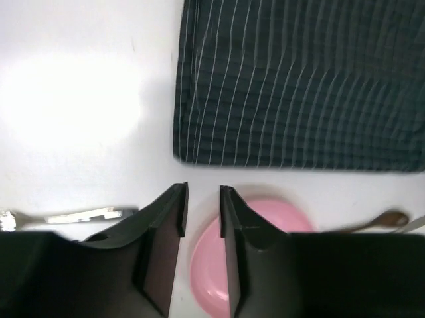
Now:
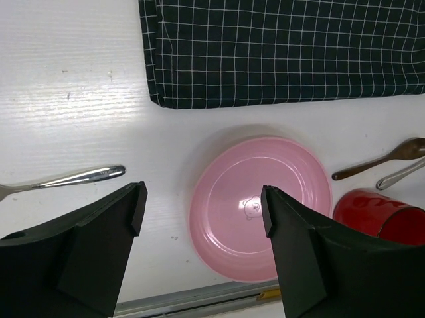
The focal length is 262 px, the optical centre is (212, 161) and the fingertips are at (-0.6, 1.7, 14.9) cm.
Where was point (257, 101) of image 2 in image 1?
[265, 165]
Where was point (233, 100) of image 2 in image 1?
[245, 163]
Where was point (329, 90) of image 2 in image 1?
[328, 162]
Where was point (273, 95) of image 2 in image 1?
[280, 162]
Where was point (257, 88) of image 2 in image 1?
[267, 156]
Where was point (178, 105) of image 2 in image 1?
[197, 163]
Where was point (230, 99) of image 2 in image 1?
[242, 162]
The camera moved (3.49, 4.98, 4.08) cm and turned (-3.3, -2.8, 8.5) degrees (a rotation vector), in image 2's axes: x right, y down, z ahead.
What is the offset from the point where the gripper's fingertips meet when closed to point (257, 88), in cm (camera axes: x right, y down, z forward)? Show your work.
Same point in image 1: (267, 156)
Lens distortion: small
Without the rotation = (267, 156) rotated by (3.3, 2.8, -8.5) degrees = (278, 132)
Disparity in y = 132 − 88 = 44 px
Pixels from centre = 132 − 161 = -29 px
Depth = (focal length × move down − pixels from centre × move ahead) / disparity = (262 × 4.98 − (-29) × 4.08) / 44 = (1304.76 − (-118.32)) / 44 = 1423.08 / 44 = 32.3 cm
Right of the camera = (x − centre x) × depth / focal length = (257 − 212) × 32.3 / 262 = 5.5 cm
Down from the camera = (y − centre y) × depth / focal length = (88 − 161) × 32.3 / 262 = -9.0 cm
From the fingertips = (right, down, depth) − fingertips = (5.5, -9.0, 32.3) − (-0.6, 1.7, 14.9) = (6.1, -10.7, 17.4) cm
Between the fingers? no
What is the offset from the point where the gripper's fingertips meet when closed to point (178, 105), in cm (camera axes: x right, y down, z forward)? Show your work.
Same point in image 1: (197, 163)
Lens distortion: small
Without the rotation = (197, 163) rotated by (3.3, 2.8, -8.5) degrees = (209, 149)
Disparity in y = 149 − 105 = 44 px
Pixels from centre = 149 − 161 = -12 px
Depth = (focal length × move down − pixels from centre × move ahead) / disparity = (262 × 4.98 − (-12) × 4.08) / 44 = (1304.76 − (-48.96)) / 44 = 1353.72 / 44 = 30.8 cm
Right of the camera = (x − centre x) × depth / focal length = (178 − 212) × 30.8 / 262 = -4.0 cm
Down from the camera = (y − centre y) × depth / focal length = (105 − 161) × 30.8 / 262 = -6.6 cm
From the fingertips = (right, down, depth) − fingertips = (-4.0, -6.6, 30.8) − (-0.6, 1.7, 14.9) = (-3.4, -8.3, 15.9) cm
Between the fingers? no
